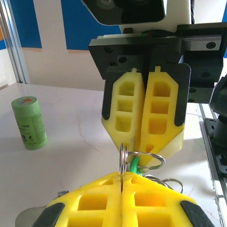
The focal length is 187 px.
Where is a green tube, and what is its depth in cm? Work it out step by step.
Location: (29, 122)
Edge pixels: (23, 97), (38, 148)
Apparent size = √((38 − 23)² + (148 − 97)²) = 53 px
Actual size ≈ 11.5 cm
Depth = focal length × actual size / apparent size = 187 × 11.5 / 53 = 40.6 cm
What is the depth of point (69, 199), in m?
0.07
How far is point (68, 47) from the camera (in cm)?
72.7
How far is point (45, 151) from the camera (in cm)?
40.1
